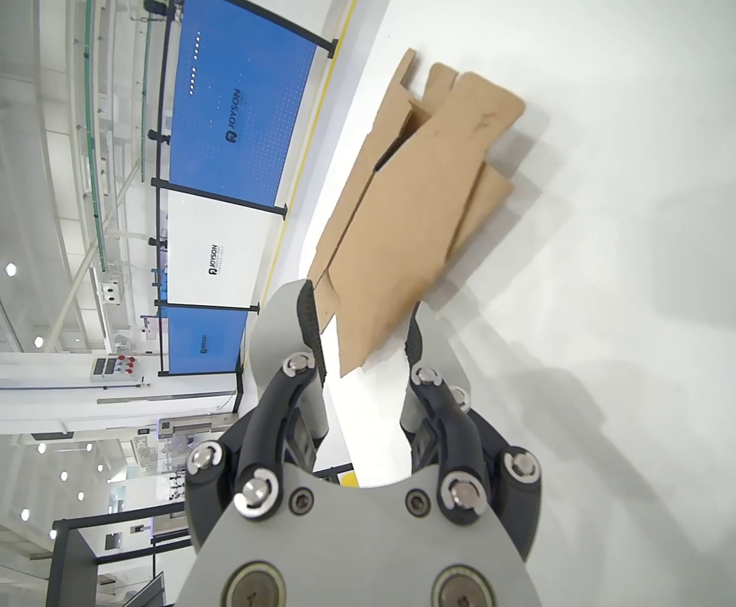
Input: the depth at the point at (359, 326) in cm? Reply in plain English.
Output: That's 18 cm.
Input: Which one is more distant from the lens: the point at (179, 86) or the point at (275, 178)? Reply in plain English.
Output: The point at (275, 178), it's more distant.
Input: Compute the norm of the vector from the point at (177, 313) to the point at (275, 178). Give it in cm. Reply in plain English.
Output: Approximately 183 cm.
